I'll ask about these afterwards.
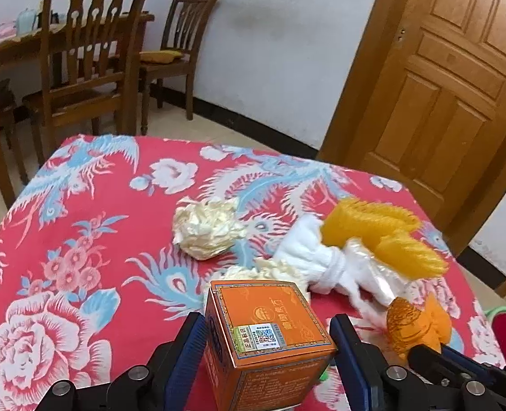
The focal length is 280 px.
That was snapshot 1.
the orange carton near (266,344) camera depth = 92 mm
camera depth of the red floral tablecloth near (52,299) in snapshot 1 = 168 mm
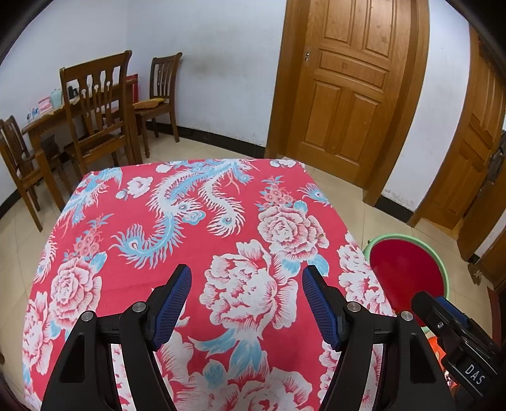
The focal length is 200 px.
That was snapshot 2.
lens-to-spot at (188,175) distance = 397 mm
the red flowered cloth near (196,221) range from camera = 302 mm
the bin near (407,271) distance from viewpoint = 369 mm
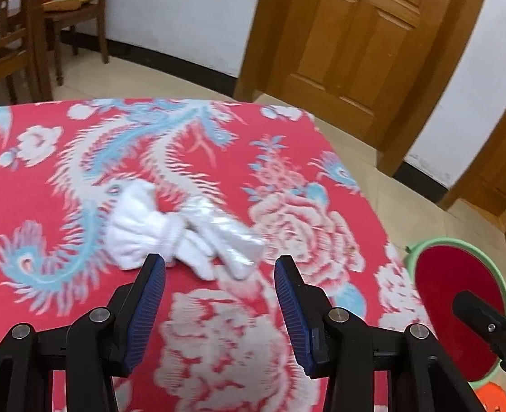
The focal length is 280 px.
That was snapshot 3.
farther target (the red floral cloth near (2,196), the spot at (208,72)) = the spot at (208,72)
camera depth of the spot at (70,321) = 153 mm
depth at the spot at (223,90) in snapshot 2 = 1367 mm
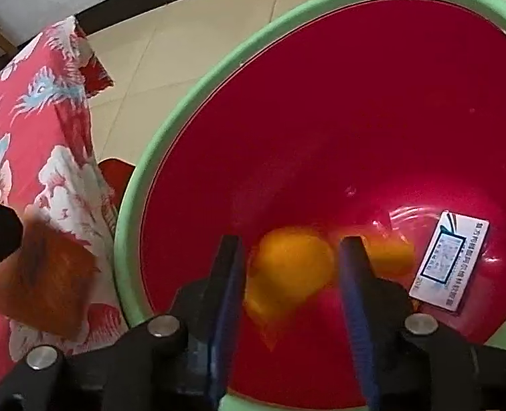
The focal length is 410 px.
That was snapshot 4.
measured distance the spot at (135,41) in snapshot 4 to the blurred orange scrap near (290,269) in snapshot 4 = 1534 mm
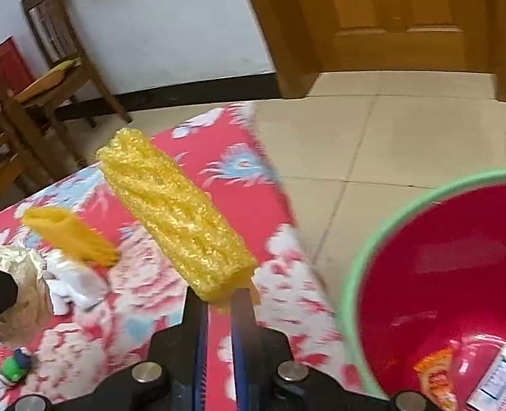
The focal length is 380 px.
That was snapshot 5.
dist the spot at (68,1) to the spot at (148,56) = 564 mm
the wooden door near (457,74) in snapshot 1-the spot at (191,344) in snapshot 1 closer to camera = the spot at (191,344) in snapshot 1
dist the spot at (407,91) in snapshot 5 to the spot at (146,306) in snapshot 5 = 1371 mm
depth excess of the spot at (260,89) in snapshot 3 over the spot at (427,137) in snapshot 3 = 341 mm
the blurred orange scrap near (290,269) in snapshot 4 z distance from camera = 125 mm
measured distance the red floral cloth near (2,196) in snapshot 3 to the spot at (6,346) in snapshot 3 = 227 mm
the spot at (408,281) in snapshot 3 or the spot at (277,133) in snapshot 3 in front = the spot at (408,281) in snapshot 3
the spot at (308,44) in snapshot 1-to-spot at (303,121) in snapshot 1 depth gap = 227 mm
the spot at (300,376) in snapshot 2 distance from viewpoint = 152 mm
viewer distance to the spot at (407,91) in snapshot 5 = 1352 mm
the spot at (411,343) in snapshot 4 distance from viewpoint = 74 mm
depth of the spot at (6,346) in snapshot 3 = 48 mm
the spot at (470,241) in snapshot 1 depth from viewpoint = 1147 mm
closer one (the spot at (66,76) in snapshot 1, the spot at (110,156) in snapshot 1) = the spot at (110,156) in snapshot 1
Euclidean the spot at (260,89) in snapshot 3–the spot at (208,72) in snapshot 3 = 323 mm
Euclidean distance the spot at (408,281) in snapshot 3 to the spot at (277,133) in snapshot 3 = 248 mm
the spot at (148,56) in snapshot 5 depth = 1738 mm
